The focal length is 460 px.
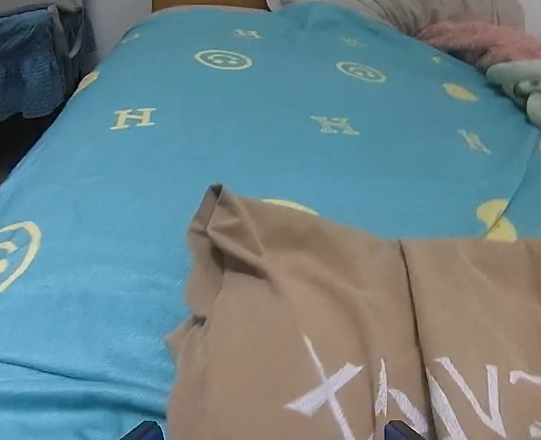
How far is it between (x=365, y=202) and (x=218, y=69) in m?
0.306

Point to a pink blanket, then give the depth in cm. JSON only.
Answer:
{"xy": [517, 44], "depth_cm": 77.8}

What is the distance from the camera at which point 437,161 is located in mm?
458

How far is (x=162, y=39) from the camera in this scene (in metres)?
0.671

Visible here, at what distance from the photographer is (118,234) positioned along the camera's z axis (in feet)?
0.967

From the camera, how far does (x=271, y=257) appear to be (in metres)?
0.214

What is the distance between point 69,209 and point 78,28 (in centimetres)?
75.1

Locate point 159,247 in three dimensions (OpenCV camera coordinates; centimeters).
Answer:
(-7.1, 1.6, 28.8)

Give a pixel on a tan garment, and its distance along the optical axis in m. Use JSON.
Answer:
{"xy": [332, 334], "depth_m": 0.183}

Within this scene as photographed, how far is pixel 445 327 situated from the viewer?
197mm

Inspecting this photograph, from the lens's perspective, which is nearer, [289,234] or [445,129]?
[289,234]

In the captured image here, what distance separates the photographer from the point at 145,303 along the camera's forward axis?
248 mm

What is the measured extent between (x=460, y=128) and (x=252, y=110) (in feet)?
0.925

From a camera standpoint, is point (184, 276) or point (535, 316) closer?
point (535, 316)

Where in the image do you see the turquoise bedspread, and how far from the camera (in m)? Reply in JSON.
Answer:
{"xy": [208, 136], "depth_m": 0.417}

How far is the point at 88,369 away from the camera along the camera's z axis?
206mm

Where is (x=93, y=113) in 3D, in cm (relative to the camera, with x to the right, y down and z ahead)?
(-18.1, -11.7, 44.6)

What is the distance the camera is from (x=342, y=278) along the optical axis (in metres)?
0.215

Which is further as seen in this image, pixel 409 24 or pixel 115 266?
pixel 409 24

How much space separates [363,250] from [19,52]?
33.08 inches
